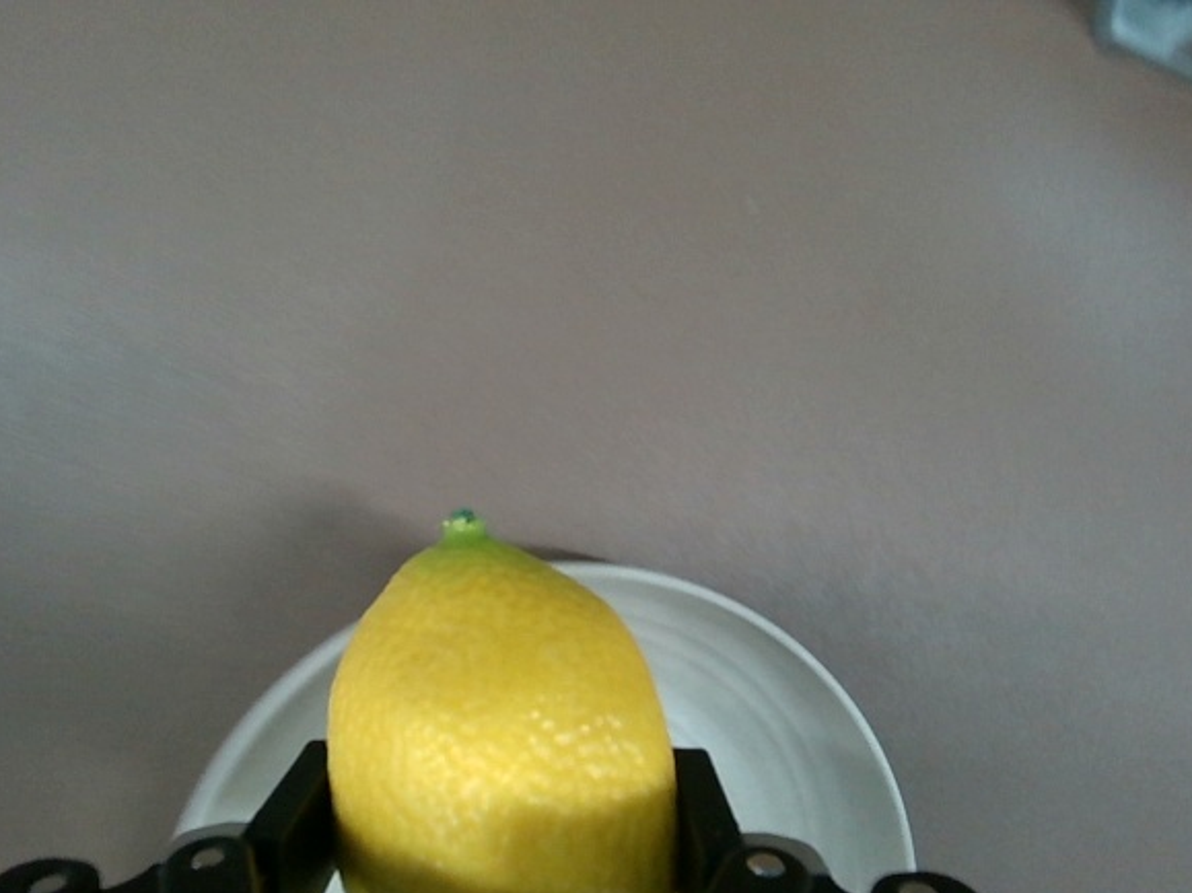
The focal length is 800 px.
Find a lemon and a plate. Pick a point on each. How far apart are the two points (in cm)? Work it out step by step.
Lemon: at (503, 766), depth: about 11.9 cm
Plate: at (801, 762), depth: about 22.3 cm
Gap in the image plane: about 8.3 cm
Depth gap = 22.3 - 11.9 = 10.4 cm
Distance = sqrt(gap in the image plane^2 + depth gap^2) = sqrt(8.3^2 + 10.4^2) = 13.3 cm
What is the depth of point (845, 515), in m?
0.240
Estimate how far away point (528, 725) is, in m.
0.121
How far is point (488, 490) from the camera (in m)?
0.221
